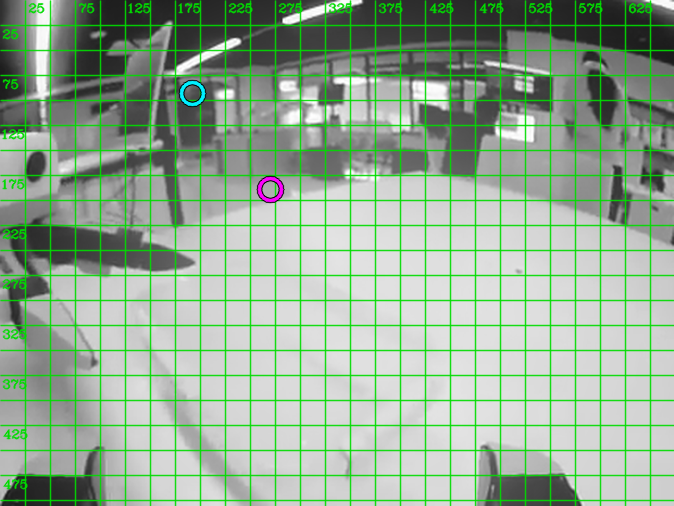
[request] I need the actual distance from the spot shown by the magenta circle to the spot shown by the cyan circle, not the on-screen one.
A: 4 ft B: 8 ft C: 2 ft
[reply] B
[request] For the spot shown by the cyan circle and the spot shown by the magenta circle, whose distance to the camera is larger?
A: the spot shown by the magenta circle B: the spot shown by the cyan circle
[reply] B
